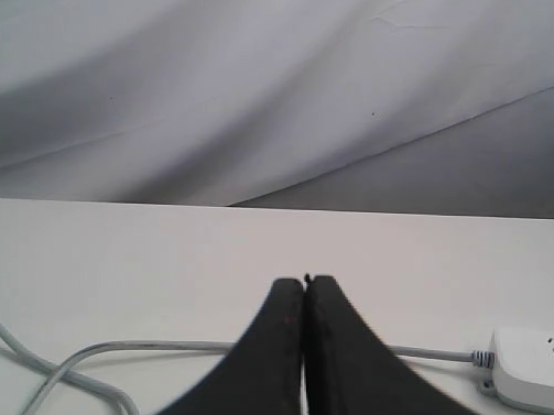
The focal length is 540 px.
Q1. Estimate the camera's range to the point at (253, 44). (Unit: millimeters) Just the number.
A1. 861

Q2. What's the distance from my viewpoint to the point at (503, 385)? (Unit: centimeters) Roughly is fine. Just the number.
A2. 40

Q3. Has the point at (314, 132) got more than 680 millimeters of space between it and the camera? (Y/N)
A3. Y

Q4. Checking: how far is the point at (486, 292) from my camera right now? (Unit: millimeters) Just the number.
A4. 543

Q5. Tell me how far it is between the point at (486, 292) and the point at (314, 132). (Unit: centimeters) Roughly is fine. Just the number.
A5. 47

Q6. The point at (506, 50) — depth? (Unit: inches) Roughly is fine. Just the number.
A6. 35

